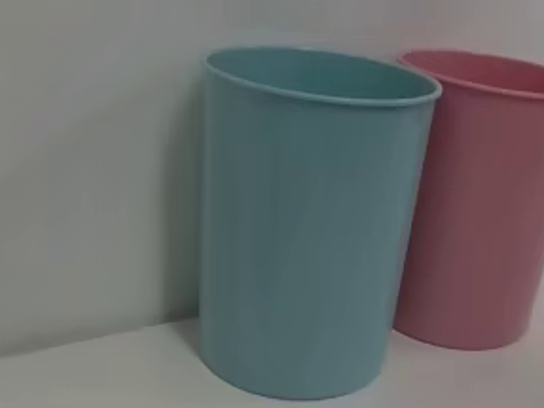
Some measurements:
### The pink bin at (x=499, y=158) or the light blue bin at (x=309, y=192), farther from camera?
That's the pink bin.

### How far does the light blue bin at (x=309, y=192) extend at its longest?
Around 0.266 m, longest side.

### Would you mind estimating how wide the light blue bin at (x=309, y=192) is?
About 0.142 m across.

